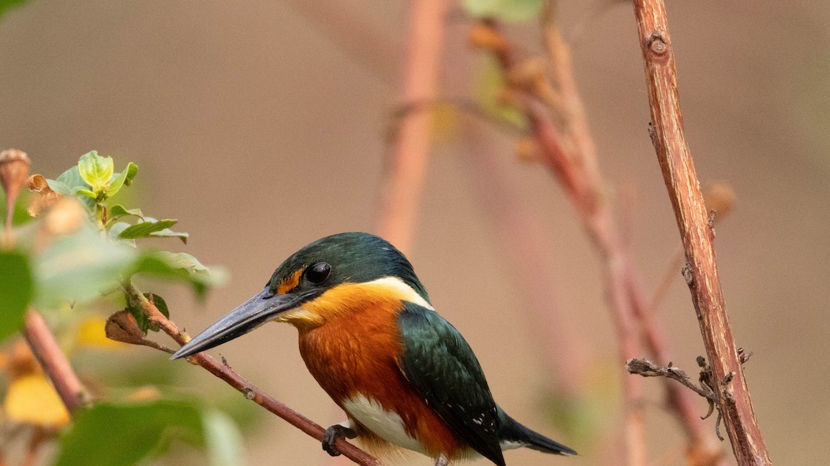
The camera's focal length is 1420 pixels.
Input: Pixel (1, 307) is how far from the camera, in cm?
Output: It's about 21.5 cm away.
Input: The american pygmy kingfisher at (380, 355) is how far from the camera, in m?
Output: I'd estimate 0.374 m.
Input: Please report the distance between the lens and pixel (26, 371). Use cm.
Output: Around 33.5 cm.
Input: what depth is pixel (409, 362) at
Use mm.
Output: Roughly 372 mm from the viewpoint.
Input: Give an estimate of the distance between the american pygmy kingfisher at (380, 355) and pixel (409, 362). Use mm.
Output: It comes to 8 mm.
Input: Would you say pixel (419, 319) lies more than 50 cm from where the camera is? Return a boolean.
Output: false
